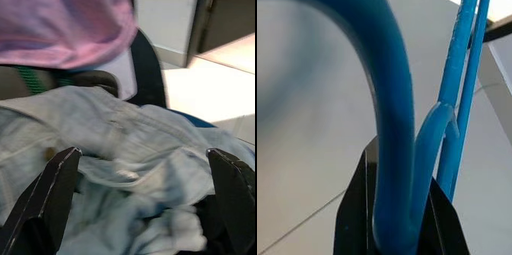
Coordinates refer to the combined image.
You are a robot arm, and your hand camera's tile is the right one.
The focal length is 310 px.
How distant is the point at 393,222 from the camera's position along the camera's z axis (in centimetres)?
6.9

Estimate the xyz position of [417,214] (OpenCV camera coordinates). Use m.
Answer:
(0.007, 0.020, 0.073)

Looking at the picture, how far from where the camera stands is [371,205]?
76 mm

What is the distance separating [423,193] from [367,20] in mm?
42

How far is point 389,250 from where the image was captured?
0.069 metres

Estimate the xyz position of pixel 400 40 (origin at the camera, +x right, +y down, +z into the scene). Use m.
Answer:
(0.003, -0.018, 0.063)

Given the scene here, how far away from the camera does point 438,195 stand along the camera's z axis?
8.0cm

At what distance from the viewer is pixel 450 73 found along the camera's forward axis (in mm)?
108

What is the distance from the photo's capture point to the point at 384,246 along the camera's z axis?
0.228 feet

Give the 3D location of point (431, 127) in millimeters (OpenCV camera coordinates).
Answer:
(13, 0, 89)

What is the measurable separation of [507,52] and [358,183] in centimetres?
95.6

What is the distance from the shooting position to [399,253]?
0.070 meters

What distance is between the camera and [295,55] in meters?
0.784

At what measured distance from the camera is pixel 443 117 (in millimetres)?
95

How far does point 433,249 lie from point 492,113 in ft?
3.222

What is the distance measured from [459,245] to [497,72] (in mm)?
991
